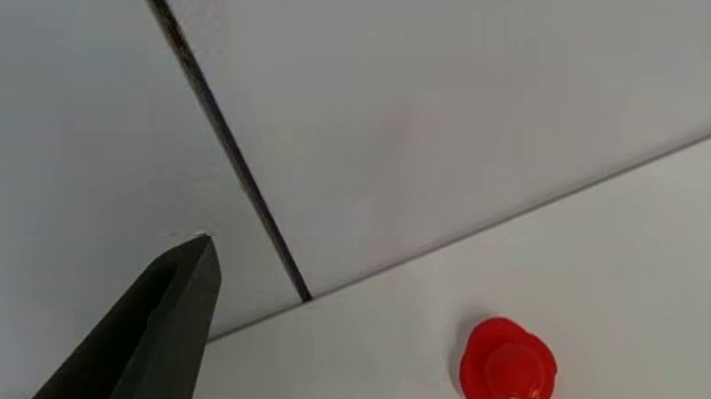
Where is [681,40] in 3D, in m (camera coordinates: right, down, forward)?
(0.157, -0.077, 0.347)

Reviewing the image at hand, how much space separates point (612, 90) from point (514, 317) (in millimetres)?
126

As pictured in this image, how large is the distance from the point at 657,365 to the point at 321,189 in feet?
0.62

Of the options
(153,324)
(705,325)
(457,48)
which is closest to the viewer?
(153,324)

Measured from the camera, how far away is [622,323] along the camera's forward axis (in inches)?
14.50

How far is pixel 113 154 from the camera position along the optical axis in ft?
0.94

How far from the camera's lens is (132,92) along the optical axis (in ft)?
0.88

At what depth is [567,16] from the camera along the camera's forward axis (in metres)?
0.31

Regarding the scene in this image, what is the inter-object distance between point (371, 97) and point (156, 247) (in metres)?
0.12

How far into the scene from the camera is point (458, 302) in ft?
1.29

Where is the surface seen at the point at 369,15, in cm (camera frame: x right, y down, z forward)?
(0.6, -6.5, 27.6)

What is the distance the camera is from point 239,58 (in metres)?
0.27

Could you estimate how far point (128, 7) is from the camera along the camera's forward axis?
0.801 ft

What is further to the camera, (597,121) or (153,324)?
(597,121)

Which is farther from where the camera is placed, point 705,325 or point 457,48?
point 705,325

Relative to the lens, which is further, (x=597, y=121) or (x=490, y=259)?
(x=490, y=259)

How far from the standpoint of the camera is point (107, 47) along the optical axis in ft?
0.83

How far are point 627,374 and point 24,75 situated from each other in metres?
0.29

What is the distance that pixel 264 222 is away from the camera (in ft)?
1.15

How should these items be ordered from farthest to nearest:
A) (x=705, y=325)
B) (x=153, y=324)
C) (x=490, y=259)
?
(x=490, y=259)
(x=705, y=325)
(x=153, y=324)

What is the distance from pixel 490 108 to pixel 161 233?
6.08 inches

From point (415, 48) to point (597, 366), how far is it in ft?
0.60

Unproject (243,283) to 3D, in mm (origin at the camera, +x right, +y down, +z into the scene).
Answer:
(-55, 43, 377)
